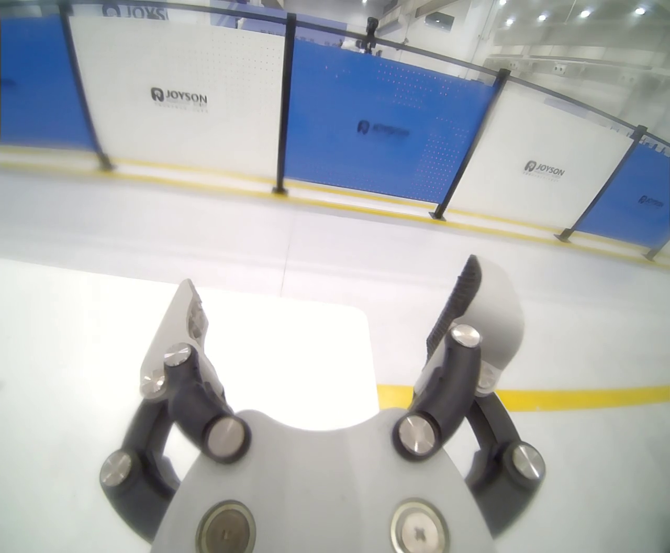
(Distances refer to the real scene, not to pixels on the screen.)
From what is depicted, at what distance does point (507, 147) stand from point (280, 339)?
7.893 ft

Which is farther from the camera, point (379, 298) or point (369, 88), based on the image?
point (369, 88)

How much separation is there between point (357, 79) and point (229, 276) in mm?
1526

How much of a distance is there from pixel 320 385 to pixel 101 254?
5.153ft

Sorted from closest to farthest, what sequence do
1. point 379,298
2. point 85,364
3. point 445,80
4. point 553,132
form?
point 85,364, point 379,298, point 445,80, point 553,132

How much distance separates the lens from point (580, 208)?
229.6 centimetres

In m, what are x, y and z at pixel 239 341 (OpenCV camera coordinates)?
(-0.144, 0.119, 0.402)

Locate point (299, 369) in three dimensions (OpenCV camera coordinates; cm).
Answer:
(-4.6, 15.6, 38.3)

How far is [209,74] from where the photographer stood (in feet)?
5.296

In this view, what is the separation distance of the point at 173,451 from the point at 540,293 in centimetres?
217.0

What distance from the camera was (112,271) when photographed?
1250mm

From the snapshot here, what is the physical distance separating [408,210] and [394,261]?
75.5 centimetres

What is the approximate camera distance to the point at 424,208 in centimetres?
227.9

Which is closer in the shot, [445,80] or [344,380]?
[344,380]

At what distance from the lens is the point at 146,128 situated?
6.033ft

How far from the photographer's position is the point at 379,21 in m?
1.495

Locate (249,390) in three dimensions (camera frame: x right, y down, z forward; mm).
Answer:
(-111, 173, 348)

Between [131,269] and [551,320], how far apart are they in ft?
8.088

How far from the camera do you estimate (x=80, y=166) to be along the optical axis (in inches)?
74.83

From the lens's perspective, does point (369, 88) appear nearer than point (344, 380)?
No

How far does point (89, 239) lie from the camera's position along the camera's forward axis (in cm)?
138.5

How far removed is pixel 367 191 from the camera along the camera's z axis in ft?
7.125

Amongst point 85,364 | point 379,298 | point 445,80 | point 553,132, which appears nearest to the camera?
point 85,364
